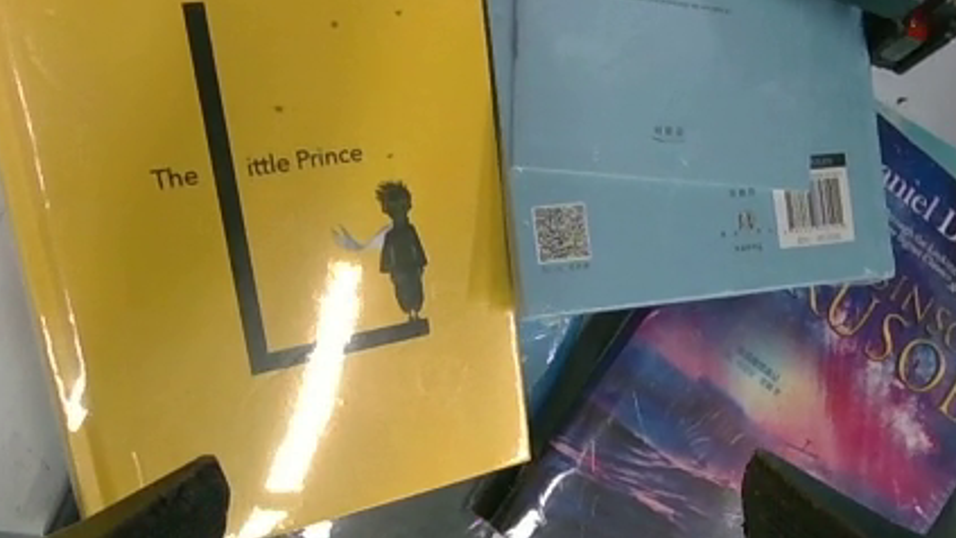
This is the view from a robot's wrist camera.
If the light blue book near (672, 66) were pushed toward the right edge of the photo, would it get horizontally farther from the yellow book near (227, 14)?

yes

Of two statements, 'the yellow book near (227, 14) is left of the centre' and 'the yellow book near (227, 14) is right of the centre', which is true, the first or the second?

the first

